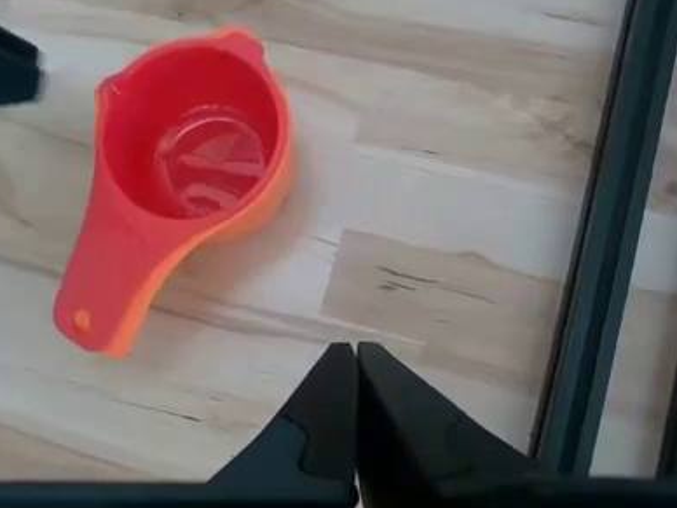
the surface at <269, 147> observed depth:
0.27 m.
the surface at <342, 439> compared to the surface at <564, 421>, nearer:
The surface at <342, 439>.
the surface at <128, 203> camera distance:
0.23 m.
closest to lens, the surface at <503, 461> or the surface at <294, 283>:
The surface at <503, 461>.
